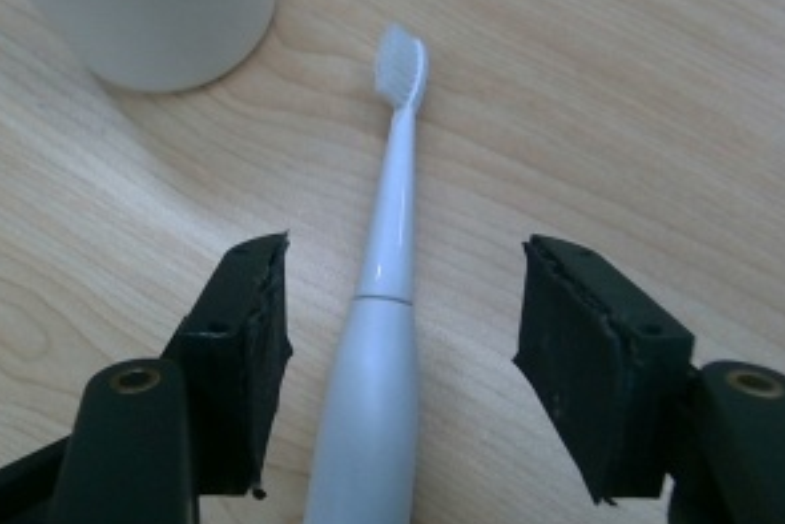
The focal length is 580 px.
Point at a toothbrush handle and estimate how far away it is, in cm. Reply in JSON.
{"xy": [357, 506], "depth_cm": 13.0}
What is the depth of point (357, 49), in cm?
18.8
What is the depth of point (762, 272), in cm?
16.3
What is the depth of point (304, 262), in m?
0.167
